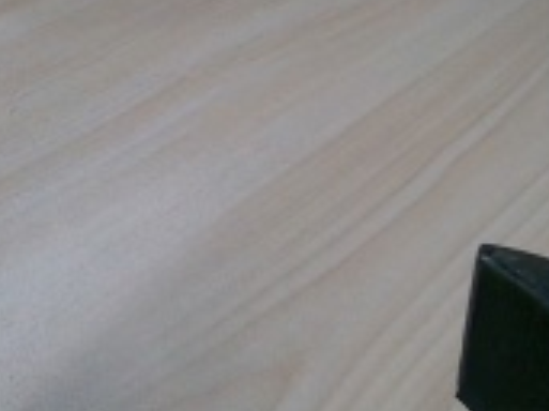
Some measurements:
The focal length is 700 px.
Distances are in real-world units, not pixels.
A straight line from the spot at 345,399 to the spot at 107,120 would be 3 inches long.
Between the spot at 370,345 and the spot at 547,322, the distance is 3 inches.
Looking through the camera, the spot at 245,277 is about 6 inches away.
